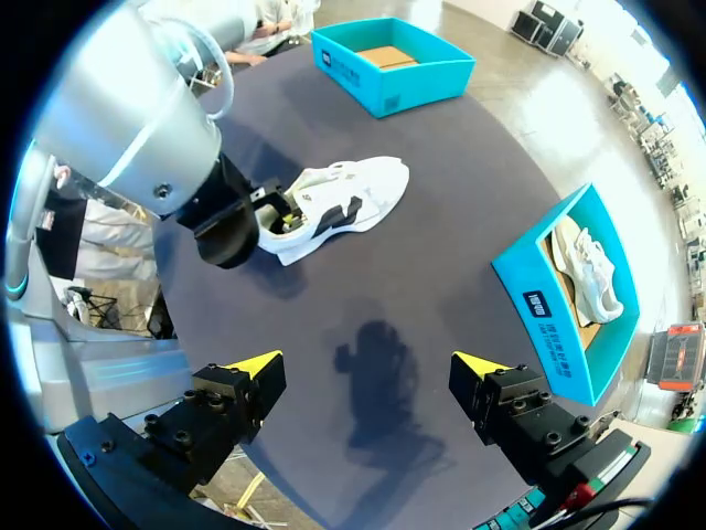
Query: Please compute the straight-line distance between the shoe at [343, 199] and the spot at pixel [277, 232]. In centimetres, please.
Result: 11.7 cm
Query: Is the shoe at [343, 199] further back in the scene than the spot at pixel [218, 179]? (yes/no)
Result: Yes
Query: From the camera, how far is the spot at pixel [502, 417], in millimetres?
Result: 57 mm
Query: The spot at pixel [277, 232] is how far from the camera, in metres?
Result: 0.346 m
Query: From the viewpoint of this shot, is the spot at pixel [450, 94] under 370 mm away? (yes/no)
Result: No
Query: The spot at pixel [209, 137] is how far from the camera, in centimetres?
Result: 12.2 cm
